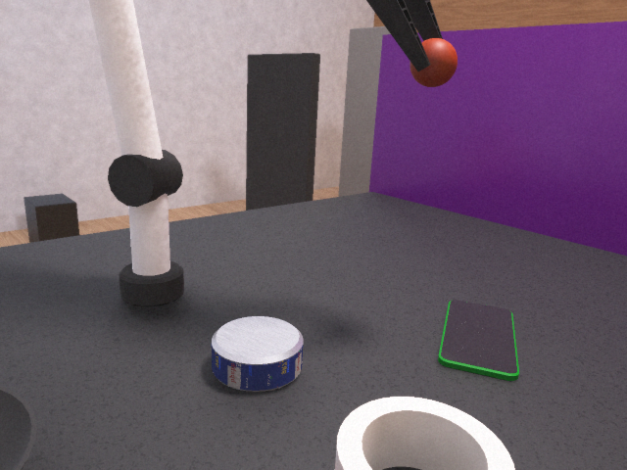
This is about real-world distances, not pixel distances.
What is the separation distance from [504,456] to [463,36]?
938 mm

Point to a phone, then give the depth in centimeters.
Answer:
[479,341], 51.0 centimeters

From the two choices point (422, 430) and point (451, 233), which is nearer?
point (422, 430)

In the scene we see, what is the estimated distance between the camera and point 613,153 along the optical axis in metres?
0.843

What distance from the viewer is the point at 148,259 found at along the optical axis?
0.560m

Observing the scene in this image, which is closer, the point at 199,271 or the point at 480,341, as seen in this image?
the point at 480,341

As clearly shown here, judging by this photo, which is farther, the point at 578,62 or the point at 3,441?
the point at 578,62

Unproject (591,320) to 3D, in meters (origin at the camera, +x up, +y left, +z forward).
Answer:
(-0.106, -0.344, 0.591)

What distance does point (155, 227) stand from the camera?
0.552 metres

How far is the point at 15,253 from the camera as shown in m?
0.710

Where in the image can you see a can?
(257, 353)

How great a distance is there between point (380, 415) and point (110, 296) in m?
0.399

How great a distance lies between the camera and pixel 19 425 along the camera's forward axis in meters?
0.322

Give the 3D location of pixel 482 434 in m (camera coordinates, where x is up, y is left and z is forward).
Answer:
(-0.130, -0.110, 0.311)

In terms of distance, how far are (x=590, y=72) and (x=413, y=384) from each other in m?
0.714

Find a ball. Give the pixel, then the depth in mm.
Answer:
[438, 64], 421 mm

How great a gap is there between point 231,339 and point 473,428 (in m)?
0.219

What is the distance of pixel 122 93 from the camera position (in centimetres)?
50.8

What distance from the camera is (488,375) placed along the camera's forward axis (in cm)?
45.9

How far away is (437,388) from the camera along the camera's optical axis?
0.439 meters
